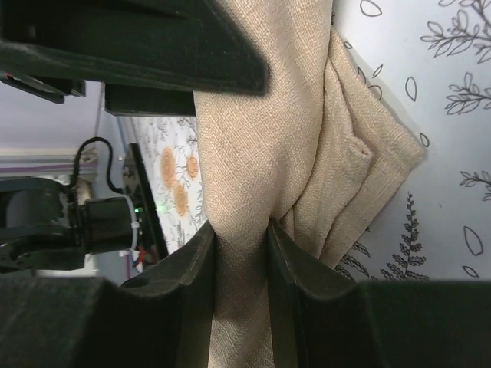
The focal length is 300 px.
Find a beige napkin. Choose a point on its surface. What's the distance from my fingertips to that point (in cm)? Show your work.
Where the fingertips would meet: at (242, 226), depth ≈ 14.9 cm
Beige napkin: at (311, 155), depth ≈ 12.3 cm
Ahead = object depth − fingertip depth = 12.3 − 14.9 = -2.6 cm
Right of the fingertips ≈ 2.8 cm
Down from the fingertips ≈ -3.2 cm
Distance = √(ahead² + right² + down²) = √((-2.6)² + 2.8² + (-3.2)²) = 5.0 cm
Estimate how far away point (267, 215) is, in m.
0.12
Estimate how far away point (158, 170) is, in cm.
31.3
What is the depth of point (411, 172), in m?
0.10
